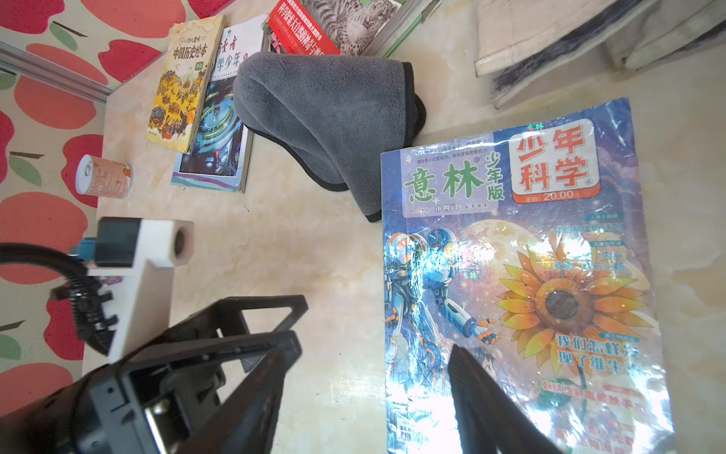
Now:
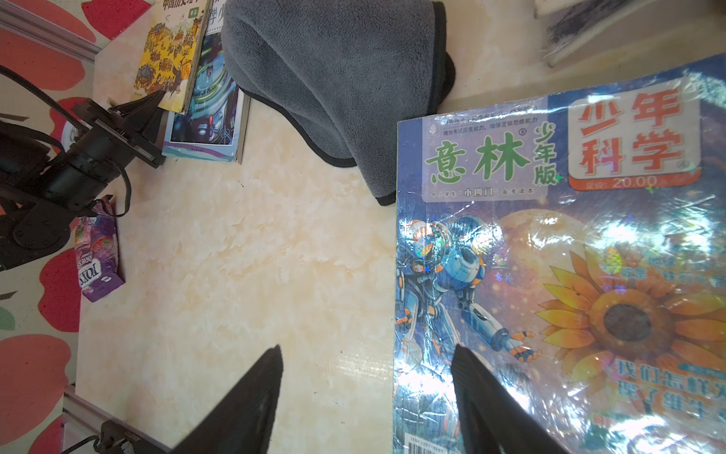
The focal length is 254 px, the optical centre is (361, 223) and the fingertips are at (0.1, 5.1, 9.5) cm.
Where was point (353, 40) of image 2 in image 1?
[342, 93]
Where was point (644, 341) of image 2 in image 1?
[574, 317]
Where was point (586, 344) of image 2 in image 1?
[534, 325]
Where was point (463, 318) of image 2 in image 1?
[440, 312]
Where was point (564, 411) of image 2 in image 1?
[522, 382]
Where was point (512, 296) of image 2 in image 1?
[476, 290]
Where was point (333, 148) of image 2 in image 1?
[328, 175]
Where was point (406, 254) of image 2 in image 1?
[392, 262]
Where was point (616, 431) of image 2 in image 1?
[560, 392]
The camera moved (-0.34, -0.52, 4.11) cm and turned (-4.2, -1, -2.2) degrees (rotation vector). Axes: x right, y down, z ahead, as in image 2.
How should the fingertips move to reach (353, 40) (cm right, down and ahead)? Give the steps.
Same point in image 1: (342, 93)
Lens distortion: small
Corrected for the turn = (342, 93) rotated by (4.2, 1, 2.2) degrees = (351, 68)
Parallax in y = 68 - 40 = 28 px
Pixels from centre = 68 - 223 = -155 px
Depth = (focal length × move down - pixels from centre × move ahead) / parallax = (254 × (-0.52) - (-155) × 4.11) / 28 = (-132.08 - (-637.05)) / 28 = 504.97 / 28 = 18.0 cm
Right of the camera ≈ -0.6 cm
Down from the camera ≈ -12.1 cm
From the fingertips = (right, down, depth) - fingertips = (-0.6, -12.1, 18.0) - (0.1, 5.1, 9.5) = (-0.7, -17.2, 8.5) cm
Between the fingers? no
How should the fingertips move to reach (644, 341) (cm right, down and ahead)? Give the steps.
Same point in image 1: (574, 317)
Lens distortion: small
Corrected for the turn = (574, 317) rotated by (4.2, 1, 2.2) degrees = (573, 306)
Parallax in x = 573 - 644 = -71 px
Pixels from centre = 573 - 361 = 212 px
Depth = (focal length × move right - pixels from centre × move ahead) / parallax = (254 × (-0.34) - 212 × 4.11) / (-71) = (-86.36 - 871.32) / (-71) = -957.68 / (-71) = 13.5 cm
Right of the camera ≈ 15.1 cm
Down from the camera ≈ 5.9 cm
From the fingertips = (right, down, depth) - fingertips = (15.1, 5.9, 13.5) - (0.1, 5.1, 9.5) = (15.0, 0.8, 4.0) cm
Between the fingers? no
